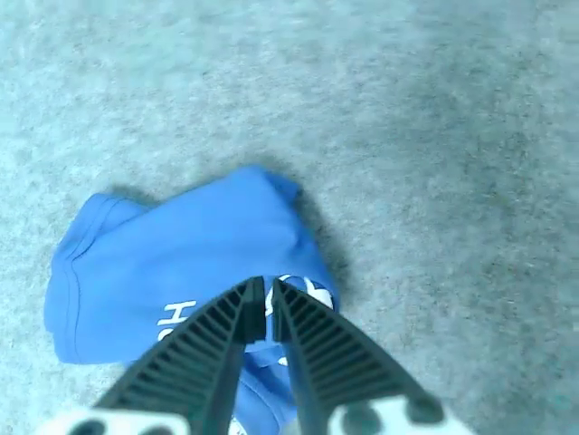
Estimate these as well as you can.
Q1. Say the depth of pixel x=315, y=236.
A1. Roughly 10.7 inches.

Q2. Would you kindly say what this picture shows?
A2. The picture shows a crumpled blue garment with white printing on a mottled grey surface, seen from behind a dark two-fingered gripper.

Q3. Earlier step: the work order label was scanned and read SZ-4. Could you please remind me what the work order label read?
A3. It read SZ-4.

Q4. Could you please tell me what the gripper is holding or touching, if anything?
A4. The gripper's fingertips are over the blue fabric, but it isn't clear whether they are touching or holding it.

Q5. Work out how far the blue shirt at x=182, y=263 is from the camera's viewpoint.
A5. 9.6 inches or so.

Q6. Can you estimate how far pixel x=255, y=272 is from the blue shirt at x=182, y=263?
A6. Straight line: 1.8 inches.

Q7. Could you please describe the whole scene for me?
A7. A blue piece of fabric with white printing, which looks like a shirt, lies folded and bunched up on a mottled grey surface. Dark, ridged gripper fingers reach in from the bottom edge, in front of part of the fabric. The rest of the surface is empty.

